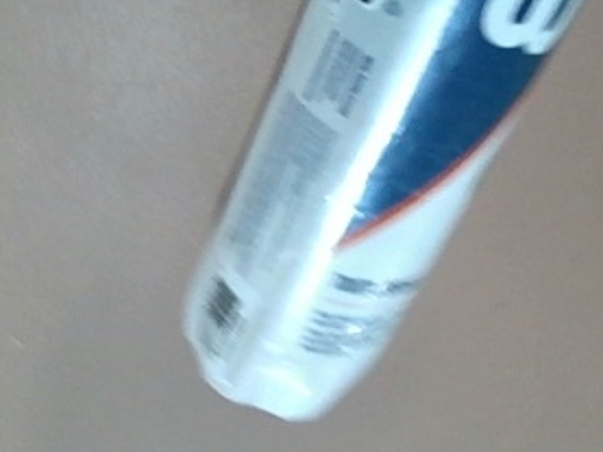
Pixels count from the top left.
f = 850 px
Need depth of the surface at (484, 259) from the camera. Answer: 13.8 inches
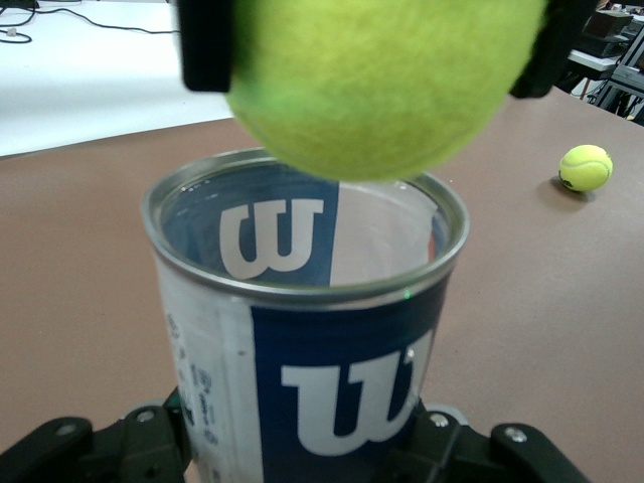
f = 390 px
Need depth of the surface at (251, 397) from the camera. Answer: 3.5 inches
